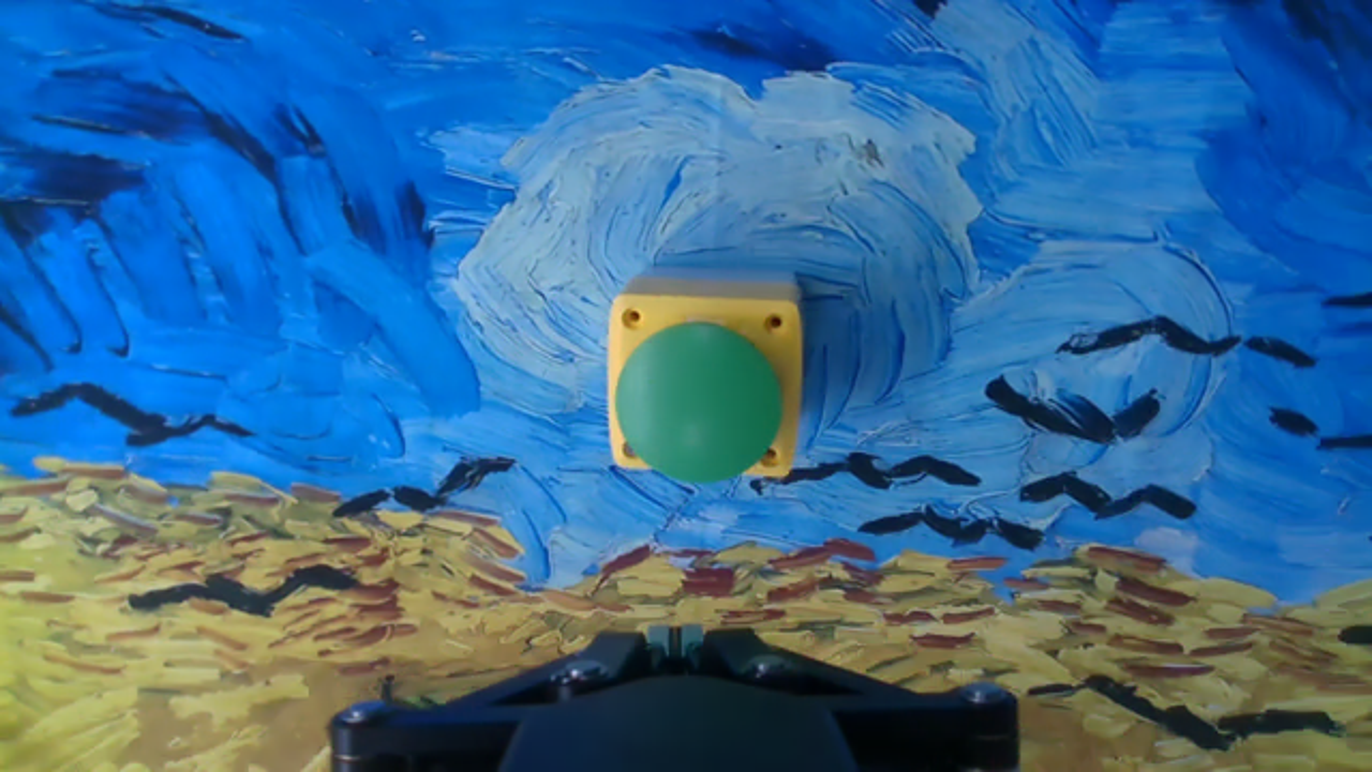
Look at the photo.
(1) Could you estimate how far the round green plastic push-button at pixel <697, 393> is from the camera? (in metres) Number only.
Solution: 0.342
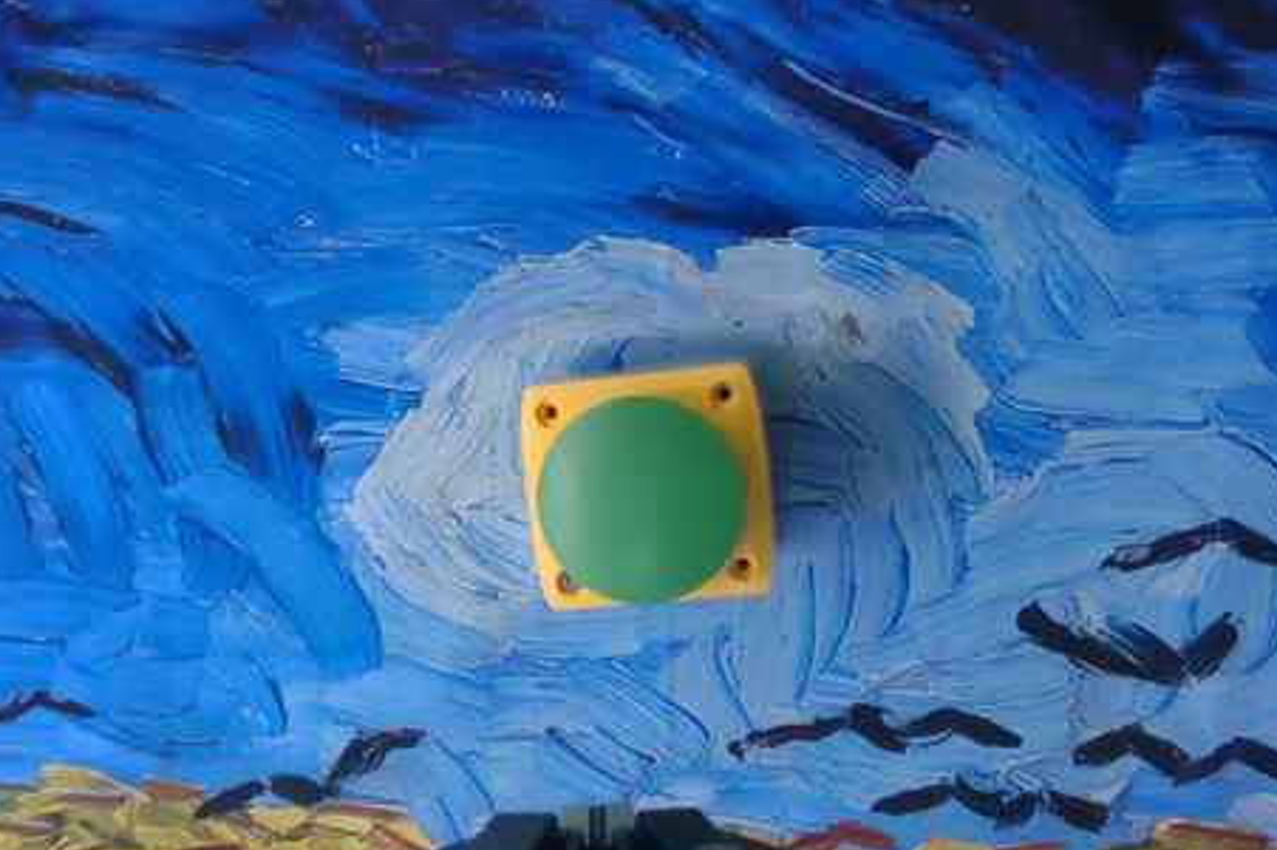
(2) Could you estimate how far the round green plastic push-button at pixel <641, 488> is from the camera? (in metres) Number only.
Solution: 0.357
